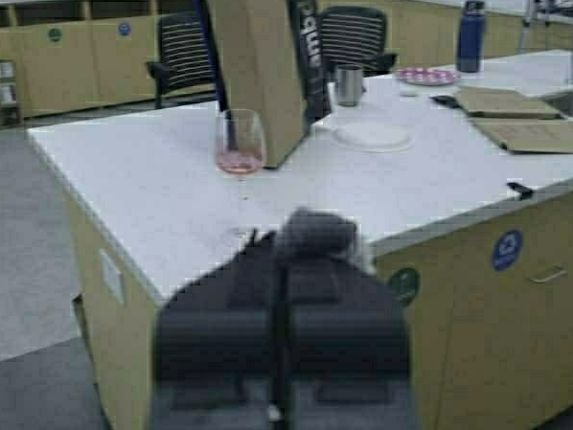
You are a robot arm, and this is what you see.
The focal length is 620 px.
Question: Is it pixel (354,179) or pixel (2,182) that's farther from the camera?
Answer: pixel (2,182)

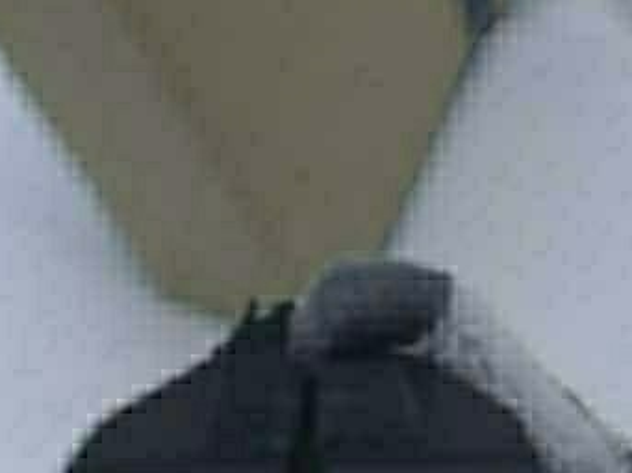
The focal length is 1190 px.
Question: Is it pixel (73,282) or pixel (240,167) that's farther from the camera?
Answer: pixel (73,282)

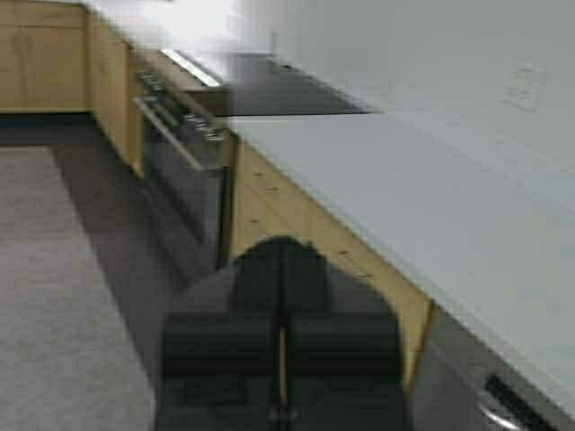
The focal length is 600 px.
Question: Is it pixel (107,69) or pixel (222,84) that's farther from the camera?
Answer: pixel (107,69)

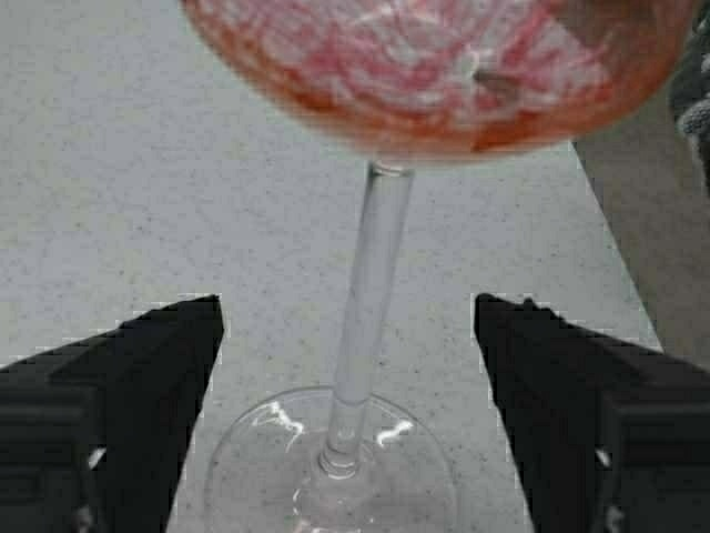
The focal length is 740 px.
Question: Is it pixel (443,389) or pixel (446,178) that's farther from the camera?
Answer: pixel (446,178)

